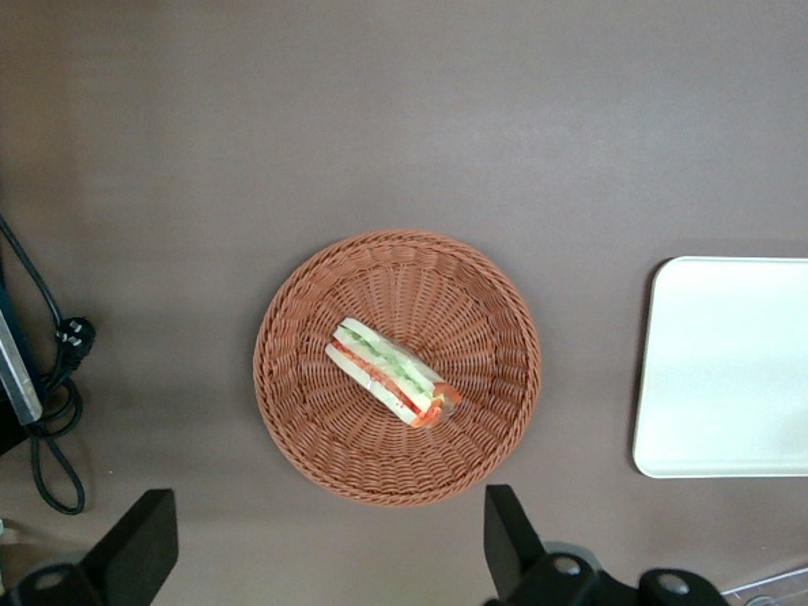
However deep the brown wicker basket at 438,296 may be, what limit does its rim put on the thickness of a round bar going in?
27.5 centimetres.
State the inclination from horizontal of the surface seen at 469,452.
50°.
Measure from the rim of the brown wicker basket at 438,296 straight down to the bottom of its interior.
4.5 centimetres.
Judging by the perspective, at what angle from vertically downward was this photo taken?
11°.
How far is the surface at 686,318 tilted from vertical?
89°.
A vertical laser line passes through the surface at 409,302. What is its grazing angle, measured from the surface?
89°.
